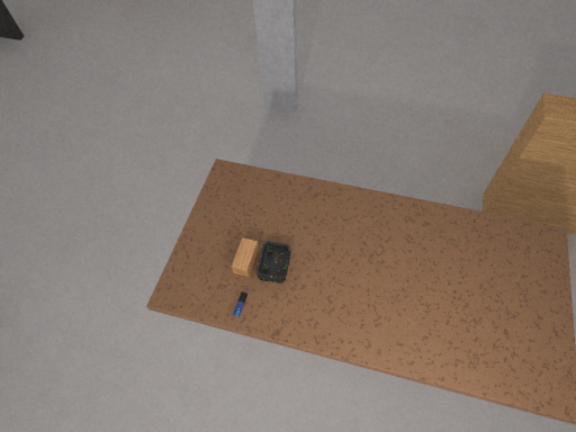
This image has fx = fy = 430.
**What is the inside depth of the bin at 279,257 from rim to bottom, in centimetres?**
2.2cm

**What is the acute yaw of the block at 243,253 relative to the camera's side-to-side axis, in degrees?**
74 deg

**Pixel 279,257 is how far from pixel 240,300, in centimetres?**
16.6cm

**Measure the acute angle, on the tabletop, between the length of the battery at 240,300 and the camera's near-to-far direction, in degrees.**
20 deg

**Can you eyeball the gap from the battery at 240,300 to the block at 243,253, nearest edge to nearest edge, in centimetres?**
5.0cm

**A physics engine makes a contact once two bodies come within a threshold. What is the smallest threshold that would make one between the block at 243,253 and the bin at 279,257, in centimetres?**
1.4cm

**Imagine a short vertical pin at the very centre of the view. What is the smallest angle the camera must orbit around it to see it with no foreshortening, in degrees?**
57 deg

